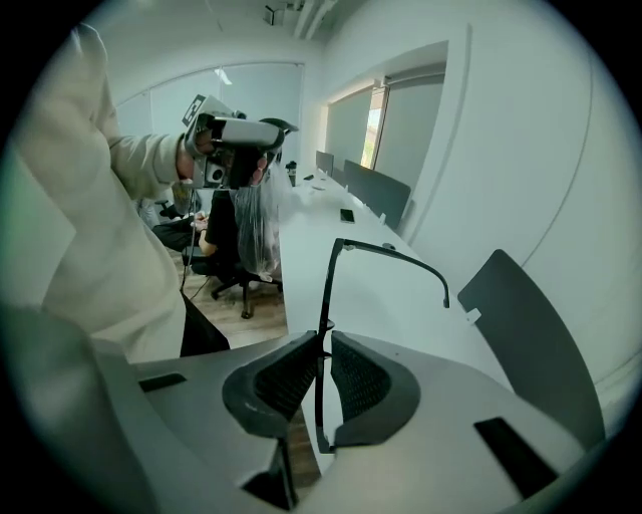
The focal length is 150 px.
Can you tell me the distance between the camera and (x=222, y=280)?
0.887m

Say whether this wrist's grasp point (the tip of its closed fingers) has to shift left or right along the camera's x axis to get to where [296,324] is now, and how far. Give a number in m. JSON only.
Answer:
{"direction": "left", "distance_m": 0.066}

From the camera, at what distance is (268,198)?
729mm

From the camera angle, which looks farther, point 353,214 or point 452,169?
point 353,214

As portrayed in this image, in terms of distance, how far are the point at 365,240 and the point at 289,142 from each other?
6.885 feet

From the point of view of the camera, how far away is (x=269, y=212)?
30.69 inches

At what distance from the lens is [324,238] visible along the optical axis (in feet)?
2.216

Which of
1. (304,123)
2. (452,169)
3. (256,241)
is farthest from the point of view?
(304,123)

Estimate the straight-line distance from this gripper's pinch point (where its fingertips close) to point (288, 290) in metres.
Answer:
0.369

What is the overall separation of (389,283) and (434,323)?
0.200 metres

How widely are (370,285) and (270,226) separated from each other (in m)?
0.630

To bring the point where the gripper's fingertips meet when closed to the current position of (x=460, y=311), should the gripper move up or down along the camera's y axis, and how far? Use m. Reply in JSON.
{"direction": "down", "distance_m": 0.148}

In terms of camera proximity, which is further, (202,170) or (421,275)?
(421,275)

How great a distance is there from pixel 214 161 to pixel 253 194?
0.493 m

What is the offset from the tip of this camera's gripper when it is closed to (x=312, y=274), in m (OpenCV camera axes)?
(-0.032, 0.010, 0.408)

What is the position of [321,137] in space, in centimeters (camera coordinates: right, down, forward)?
(-3.7, -180.8, 194.4)

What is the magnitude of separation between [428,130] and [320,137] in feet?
5.923

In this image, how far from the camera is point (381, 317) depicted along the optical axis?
407 mm

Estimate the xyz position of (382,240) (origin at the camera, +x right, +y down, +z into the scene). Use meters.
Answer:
(0.286, -0.077, 0.704)

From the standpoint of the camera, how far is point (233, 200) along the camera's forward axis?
0.559 m

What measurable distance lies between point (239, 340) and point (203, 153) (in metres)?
1.192

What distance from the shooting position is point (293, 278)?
1.620ft

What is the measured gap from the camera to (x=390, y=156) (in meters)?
0.994

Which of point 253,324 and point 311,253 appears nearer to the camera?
point 311,253

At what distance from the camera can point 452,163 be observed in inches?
17.79

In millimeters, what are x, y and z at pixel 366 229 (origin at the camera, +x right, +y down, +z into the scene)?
(225, -141, 771)

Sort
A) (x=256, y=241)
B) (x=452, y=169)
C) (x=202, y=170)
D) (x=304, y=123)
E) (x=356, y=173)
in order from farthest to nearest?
(x=304, y=123) > (x=356, y=173) > (x=256, y=241) > (x=452, y=169) > (x=202, y=170)
